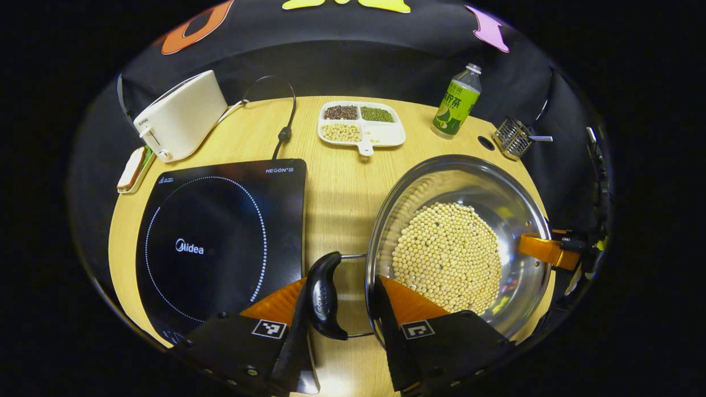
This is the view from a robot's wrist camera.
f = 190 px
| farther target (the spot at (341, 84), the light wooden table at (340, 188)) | The spot at (341, 84). |
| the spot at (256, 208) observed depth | 17 centimeters. |
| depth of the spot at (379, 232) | 14 centimeters. |
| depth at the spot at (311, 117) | 34 centimeters. |
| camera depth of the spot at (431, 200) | 23 centimeters. |
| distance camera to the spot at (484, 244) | 21 centimeters. |
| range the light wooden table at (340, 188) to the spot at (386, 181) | 7 centimeters. |
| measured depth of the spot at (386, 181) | 27 centimeters. |
